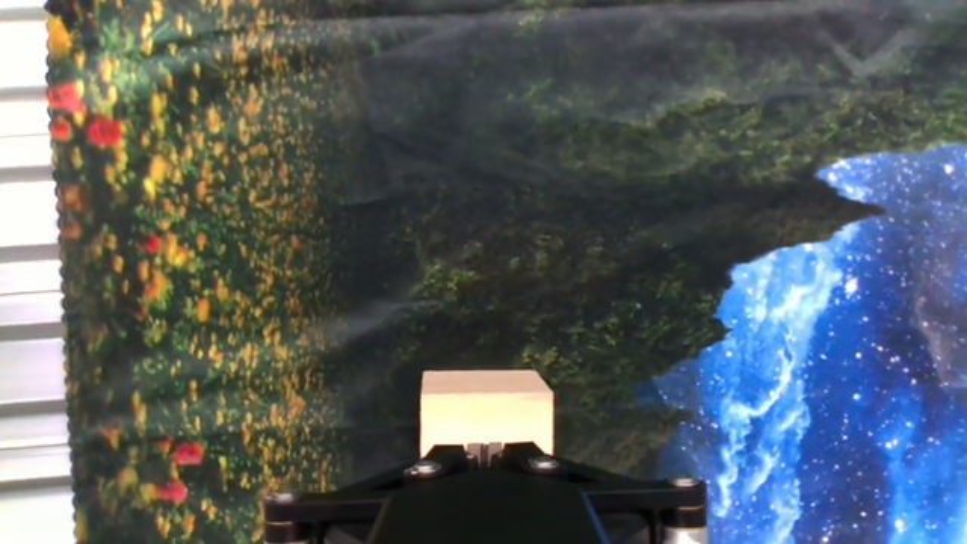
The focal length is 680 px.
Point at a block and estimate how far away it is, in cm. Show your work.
Location: (485, 407)
Edges: (420, 413), (553, 413)
Apparent size = 553 − 420 = 133 px
True size ≈ 6.0 cm
Depth = focal length × true size ÷ apparent size = 680 × 6.0 ÷ 133 = 30.7 cm
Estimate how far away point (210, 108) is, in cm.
34.6
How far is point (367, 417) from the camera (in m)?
0.36
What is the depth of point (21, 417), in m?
0.34
